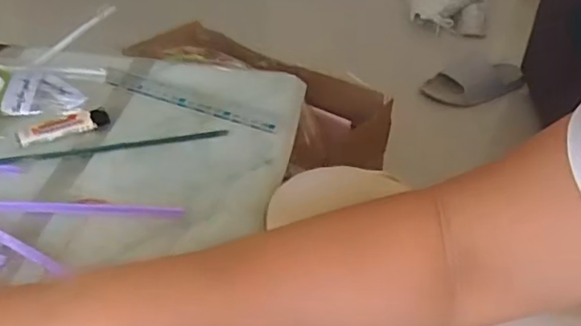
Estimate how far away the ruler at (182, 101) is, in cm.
57.3
